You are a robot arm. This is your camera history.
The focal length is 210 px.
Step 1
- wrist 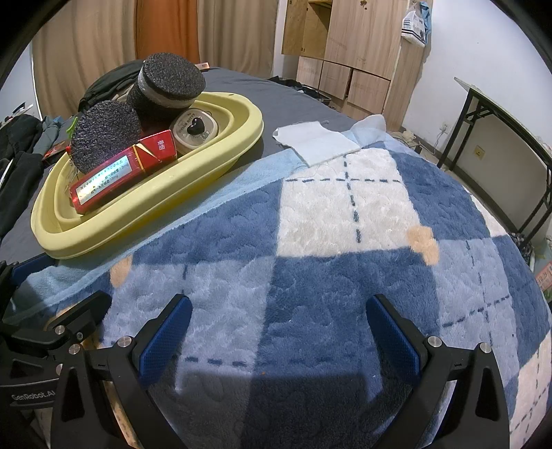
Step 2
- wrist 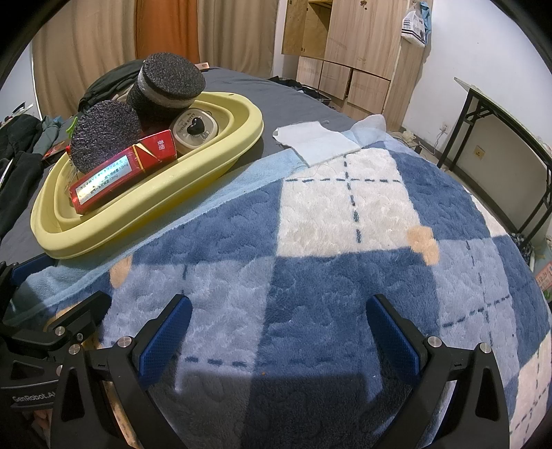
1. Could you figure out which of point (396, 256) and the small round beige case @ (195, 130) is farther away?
The small round beige case @ (195, 130)
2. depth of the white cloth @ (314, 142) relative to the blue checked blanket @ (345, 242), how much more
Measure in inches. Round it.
Approx. 3 inches
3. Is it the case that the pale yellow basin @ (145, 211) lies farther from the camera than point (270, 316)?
Yes
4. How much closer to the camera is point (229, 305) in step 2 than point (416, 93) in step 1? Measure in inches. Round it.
48 inches
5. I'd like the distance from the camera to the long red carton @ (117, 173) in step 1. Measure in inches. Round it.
Approx. 6 inches
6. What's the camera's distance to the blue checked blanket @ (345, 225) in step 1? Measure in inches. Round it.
Approx. 6 inches
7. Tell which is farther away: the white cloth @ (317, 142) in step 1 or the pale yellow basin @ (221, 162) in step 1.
The white cloth
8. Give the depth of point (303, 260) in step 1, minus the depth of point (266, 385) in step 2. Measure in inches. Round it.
2 inches
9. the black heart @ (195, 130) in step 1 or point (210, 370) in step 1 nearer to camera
Point (210, 370) in step 1
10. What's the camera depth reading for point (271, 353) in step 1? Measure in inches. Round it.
Approx. 4 inches
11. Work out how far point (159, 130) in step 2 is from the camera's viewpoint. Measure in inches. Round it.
Approx. 8 inches
